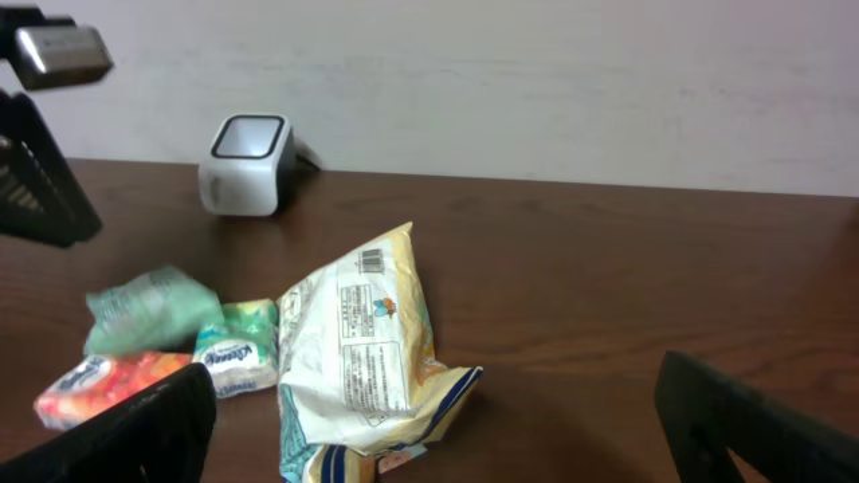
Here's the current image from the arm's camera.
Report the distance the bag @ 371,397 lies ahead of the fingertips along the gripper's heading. 10.6 cm
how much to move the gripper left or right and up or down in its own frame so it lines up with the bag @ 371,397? 3.0 cm to the left, 10.3 cm down
